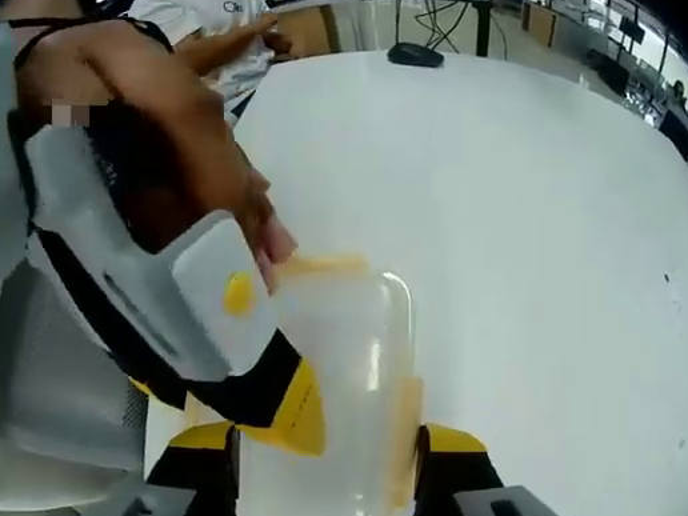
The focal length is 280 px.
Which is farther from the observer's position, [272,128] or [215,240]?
[272,128]

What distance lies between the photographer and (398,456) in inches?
5.97

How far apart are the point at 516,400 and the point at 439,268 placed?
12.1 cm

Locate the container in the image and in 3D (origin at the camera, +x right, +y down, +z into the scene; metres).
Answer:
[347, 390], at (0.003, 0.091, 0.180)

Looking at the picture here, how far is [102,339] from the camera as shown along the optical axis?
7.6 centimetres

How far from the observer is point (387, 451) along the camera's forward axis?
0.508ft

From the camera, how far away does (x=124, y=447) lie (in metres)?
0.154

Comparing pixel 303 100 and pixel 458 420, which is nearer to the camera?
pixel 458 420

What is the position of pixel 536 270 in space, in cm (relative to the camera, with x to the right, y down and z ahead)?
(16.8, 0.5, 20.3)

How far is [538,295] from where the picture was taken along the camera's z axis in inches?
7.59

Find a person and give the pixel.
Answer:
(207, 16)

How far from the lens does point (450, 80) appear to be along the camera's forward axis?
367 millimetres

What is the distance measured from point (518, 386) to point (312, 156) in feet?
0.970

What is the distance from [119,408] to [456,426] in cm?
29.2

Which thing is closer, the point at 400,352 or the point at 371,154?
the point at 400,352

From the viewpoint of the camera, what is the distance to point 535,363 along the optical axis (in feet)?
0.550

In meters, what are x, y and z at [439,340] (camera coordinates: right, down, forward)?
(0.070, 0.058, 0.188)

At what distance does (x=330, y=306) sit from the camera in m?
0.212

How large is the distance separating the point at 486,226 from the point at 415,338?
0.122 meters
